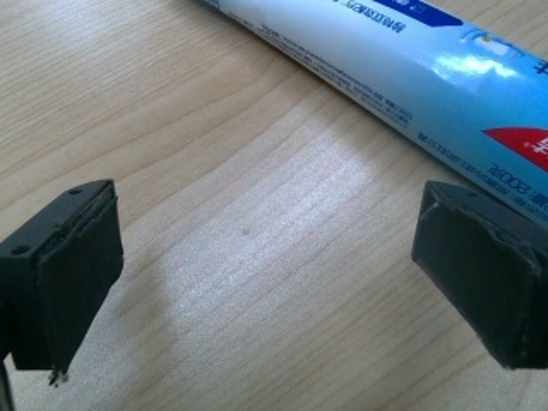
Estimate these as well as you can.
Question: what is distance of the tube at <430, 77> to the camera
Use inches. Just the number.
Answer: 4.5

Question: Looking at this photo, is point <216, 137> farther from the camera than point <447, 189>? Reply YES or NO.
Answer: YES

Question: How far is the tube at <430, 77> away from point <148, 184> (inches)? Just the number.
Answer: 3.8

Question: Find out if point <115, 103> is farther than 3.2 inches from the camera
Reply YES or NO.
Answer: YES

Question: What's the depth of point <0, 346> in this frame (inches)? Just the number.
Answer: 2.4

Question: How much extra depth does point <295, 249> have over point <50, 273> (inches)? Just the number.
Answer: 2.2

